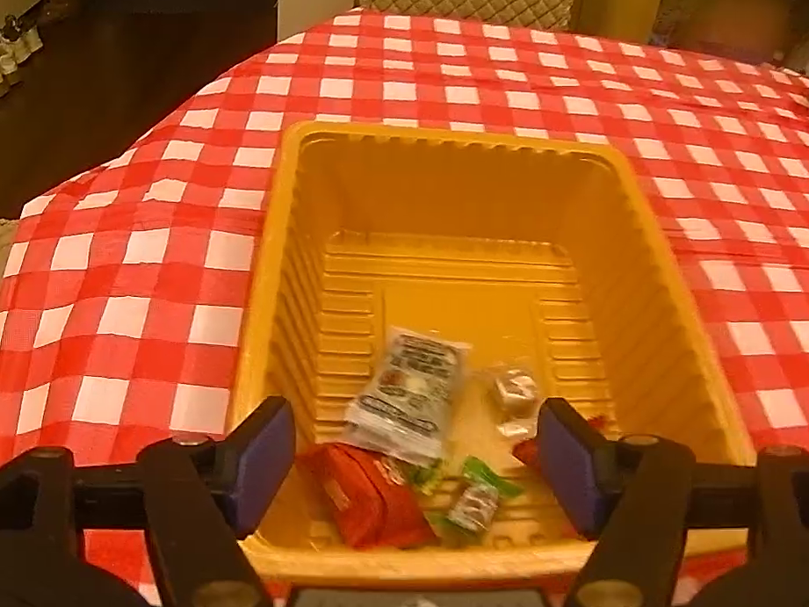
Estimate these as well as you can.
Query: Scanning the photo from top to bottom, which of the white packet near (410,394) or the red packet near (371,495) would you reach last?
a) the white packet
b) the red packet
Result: b
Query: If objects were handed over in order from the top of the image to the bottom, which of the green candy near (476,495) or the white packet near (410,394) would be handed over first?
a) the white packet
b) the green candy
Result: a
